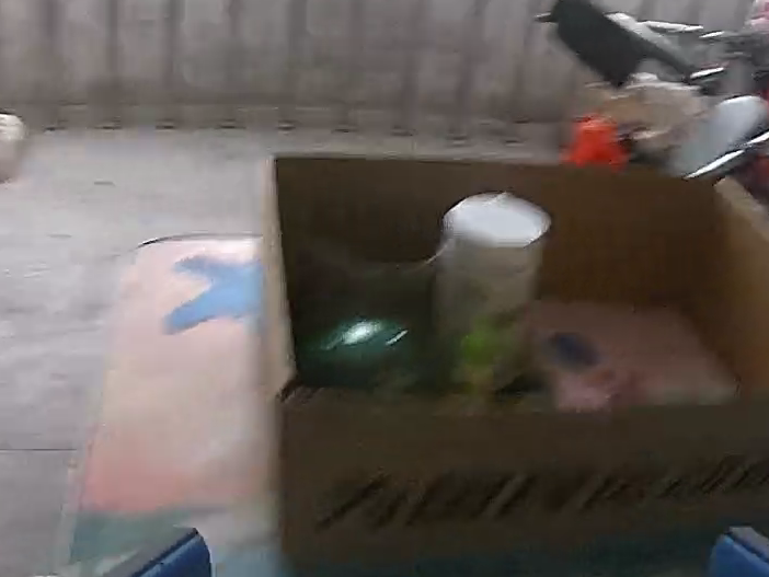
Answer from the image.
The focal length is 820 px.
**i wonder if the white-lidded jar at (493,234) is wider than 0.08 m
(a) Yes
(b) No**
b

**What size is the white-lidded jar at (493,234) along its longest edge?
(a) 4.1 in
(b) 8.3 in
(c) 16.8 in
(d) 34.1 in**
a

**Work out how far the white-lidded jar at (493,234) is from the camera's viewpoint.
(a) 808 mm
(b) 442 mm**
b

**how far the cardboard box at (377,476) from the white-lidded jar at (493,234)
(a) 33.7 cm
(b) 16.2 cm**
b

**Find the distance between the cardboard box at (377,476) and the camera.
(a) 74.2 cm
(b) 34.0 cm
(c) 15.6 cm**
b

